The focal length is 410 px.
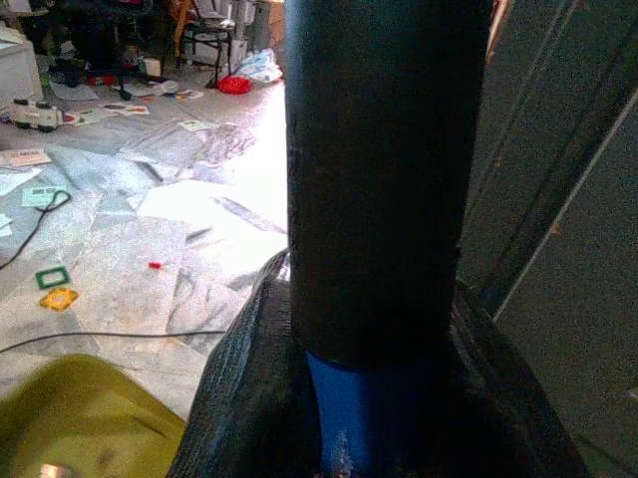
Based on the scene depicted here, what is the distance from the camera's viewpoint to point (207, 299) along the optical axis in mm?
1213

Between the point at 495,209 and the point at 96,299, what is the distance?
1.13 m

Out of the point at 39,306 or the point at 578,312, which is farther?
the point at 39,306

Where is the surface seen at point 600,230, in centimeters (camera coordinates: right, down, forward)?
(23.4, -0.3, 33.6)

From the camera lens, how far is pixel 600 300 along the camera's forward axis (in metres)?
0.36

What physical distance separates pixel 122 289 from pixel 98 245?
0.23 meters

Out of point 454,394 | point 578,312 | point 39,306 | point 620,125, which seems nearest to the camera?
point 454,394

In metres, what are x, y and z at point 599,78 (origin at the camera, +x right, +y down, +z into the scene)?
(0.198, -0.109, 0.286)

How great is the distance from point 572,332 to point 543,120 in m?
0.20

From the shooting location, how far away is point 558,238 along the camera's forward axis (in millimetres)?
358

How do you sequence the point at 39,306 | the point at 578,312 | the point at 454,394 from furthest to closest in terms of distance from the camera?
the point at 39,306 > the point at 578,312 > the point at 454,394

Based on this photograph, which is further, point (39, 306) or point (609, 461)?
point (39, 306)

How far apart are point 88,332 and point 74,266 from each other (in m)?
0.28

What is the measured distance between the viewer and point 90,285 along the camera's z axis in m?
1.18

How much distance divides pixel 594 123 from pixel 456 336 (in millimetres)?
317

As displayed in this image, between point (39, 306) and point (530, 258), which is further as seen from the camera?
point (39, 306)

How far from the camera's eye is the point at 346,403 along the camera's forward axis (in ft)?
0.20

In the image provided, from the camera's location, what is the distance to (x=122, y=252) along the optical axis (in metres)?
1.32

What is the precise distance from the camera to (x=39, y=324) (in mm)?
1049

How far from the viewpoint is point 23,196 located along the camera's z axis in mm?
1465

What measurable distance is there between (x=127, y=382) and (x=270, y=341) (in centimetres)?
63.1

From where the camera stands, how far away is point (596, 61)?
0.28m

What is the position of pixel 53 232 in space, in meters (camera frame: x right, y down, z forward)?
(-0.863, -0.005, 1.341)
